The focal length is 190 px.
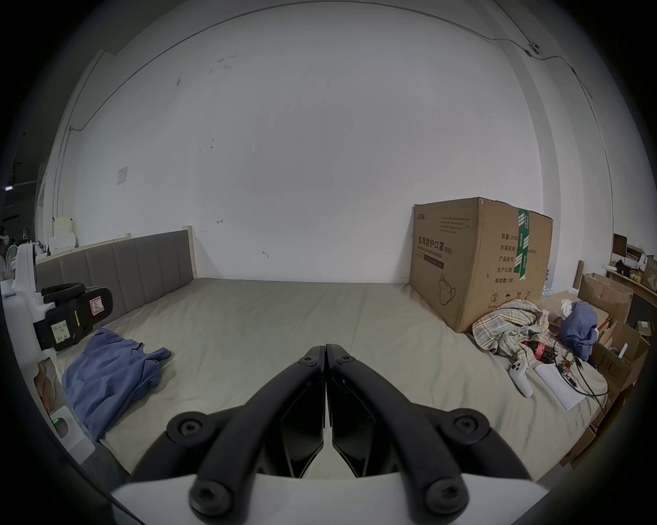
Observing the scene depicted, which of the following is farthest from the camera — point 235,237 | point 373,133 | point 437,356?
point 235,237

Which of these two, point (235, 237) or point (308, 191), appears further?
point (235, 237)

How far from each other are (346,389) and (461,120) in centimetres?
162.1

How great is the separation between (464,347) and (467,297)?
0.587 feet

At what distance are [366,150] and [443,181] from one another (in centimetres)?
53.1

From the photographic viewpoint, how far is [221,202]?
3.716ft

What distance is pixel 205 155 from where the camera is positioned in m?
1.057

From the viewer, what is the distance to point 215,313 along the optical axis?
73.6 cm

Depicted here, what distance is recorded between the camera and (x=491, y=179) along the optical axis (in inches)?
38.85

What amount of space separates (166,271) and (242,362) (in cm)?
90.0

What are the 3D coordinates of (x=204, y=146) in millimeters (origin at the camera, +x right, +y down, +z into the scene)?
(-885, -836, 1039)

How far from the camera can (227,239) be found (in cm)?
118.9

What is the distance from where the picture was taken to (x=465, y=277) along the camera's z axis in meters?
0.587

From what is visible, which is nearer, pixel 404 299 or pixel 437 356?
pixel 437 356

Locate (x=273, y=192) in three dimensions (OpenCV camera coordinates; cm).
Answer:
(-33.9, -43.1, 110.9)

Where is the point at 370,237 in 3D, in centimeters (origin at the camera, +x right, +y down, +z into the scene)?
(24.9, -15.7, 114.6)

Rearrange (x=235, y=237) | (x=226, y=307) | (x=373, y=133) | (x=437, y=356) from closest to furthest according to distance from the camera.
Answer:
(x=437, y=356) → (x=226, y=307) → (x=373, y=133) → (x=235, y=237)

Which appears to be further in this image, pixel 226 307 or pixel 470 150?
pixel 470 150

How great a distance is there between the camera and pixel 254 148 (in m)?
1.045

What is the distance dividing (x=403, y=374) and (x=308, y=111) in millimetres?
1389

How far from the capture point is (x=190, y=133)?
1012mm

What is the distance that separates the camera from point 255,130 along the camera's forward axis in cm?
101.3

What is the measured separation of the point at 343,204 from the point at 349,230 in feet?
0.532
